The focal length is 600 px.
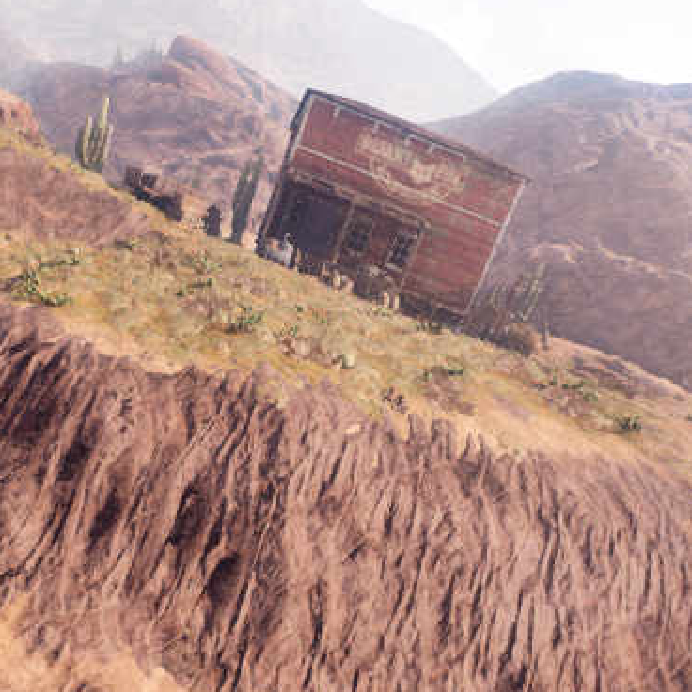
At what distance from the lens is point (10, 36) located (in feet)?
242

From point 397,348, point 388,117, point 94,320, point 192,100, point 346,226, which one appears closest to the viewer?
point 94,320

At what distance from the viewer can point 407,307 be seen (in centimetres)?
2913

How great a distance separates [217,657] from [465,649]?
15.0 ft

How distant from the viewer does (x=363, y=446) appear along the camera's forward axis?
493 inches

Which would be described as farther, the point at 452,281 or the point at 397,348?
the point at 452,281

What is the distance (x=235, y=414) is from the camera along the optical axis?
12.0 meters

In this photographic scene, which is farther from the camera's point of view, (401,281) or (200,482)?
(401,281)

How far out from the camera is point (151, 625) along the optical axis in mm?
9973

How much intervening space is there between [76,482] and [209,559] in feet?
9.76

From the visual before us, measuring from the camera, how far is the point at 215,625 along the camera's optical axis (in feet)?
33.6

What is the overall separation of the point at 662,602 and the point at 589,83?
69295 mm

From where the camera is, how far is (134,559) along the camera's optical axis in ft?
34.5

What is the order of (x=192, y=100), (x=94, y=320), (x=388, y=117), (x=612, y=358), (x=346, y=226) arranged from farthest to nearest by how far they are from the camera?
1. (x=192, y=100)
2. (x=612, y=358)
3. (x=388, y=117)
4. (x=346, y=226)
5. (x=94, y=320)

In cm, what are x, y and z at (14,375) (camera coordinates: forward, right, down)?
(1151, -681, 58)

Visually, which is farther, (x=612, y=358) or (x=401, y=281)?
(x=612, y=358)

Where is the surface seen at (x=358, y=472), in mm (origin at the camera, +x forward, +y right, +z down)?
(12091, 216, 2595)

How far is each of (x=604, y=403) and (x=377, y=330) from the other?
6820mm

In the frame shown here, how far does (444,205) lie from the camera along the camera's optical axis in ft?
94.0

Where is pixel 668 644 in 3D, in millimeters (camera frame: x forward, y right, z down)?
(12192, 6232, 5890)

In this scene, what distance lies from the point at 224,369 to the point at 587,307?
114 feet

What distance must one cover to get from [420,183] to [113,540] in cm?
2199

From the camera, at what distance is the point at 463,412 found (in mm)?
14514
